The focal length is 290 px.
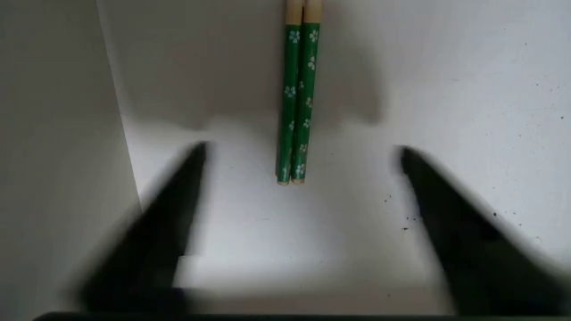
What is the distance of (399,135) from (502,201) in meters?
0.088

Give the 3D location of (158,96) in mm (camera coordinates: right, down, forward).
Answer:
(-59, -30, 137)

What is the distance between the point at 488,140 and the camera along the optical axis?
15.8 cm

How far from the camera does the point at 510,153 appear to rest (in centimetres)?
16.2

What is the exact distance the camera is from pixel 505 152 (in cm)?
16.2

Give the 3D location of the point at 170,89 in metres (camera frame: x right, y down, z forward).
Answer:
(-0.053, -0.033, 0.136)

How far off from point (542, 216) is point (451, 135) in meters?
0.098

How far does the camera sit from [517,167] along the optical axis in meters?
0.167

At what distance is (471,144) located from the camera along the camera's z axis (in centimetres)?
15.8

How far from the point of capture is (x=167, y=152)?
151 mm

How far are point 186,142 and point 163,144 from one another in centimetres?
1.2

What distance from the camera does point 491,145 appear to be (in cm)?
15.9

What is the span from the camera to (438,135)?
154 millimetres

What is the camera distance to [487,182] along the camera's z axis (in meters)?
0.171

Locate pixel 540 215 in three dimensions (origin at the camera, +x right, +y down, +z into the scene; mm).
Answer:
(165, 36, 187)
